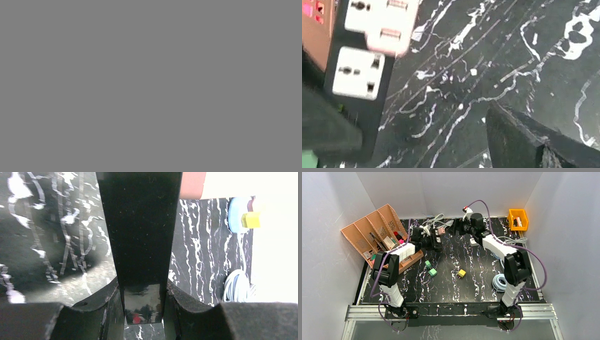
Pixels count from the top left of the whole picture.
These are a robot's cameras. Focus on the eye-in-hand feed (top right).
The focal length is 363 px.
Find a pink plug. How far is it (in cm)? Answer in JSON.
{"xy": [393, 15], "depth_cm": 22.2}
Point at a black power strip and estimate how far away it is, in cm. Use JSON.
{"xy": [368, 61], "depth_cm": 25.8}
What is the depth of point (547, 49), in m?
0.330
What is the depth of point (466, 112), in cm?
34.7
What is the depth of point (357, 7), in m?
0.243
